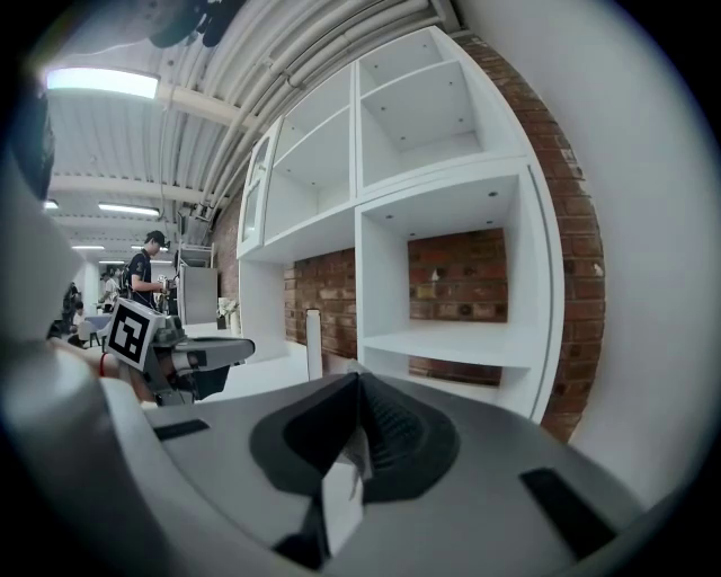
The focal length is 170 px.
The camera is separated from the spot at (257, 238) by 20.7 in.
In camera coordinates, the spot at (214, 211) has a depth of 87.6 in.
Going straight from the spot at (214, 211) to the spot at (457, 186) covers 140.5 in.
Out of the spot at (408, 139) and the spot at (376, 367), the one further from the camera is the spot at (408, 139).
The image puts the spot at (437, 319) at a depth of 20.2 in.
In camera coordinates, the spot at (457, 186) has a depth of 8.0 in.
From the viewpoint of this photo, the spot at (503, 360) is 6.7 in away.
